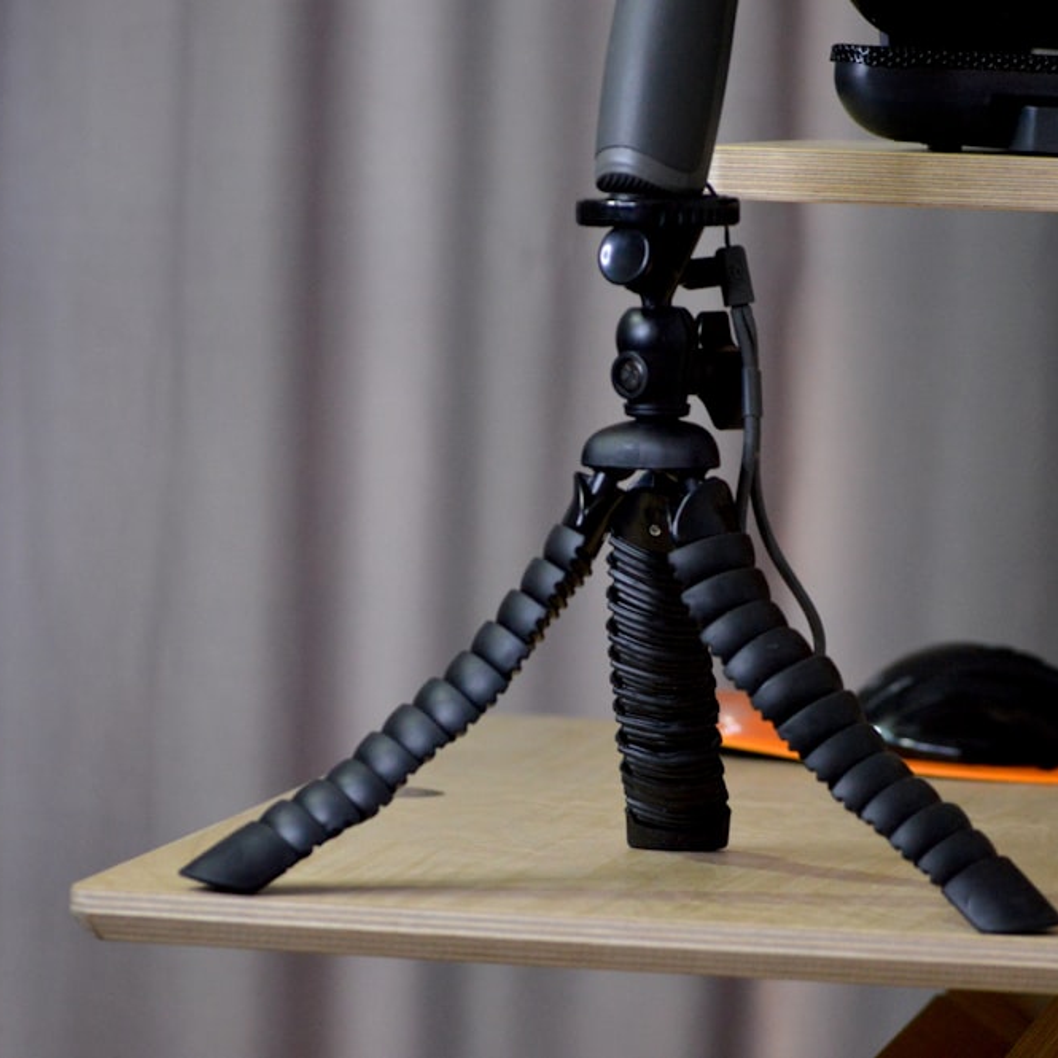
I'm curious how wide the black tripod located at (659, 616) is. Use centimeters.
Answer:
20.6 cm
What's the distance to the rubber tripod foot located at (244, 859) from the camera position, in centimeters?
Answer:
80.3 cm
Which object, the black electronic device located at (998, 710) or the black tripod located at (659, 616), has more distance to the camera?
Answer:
the black electronic device
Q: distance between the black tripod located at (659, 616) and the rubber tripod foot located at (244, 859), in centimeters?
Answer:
15.1 cm
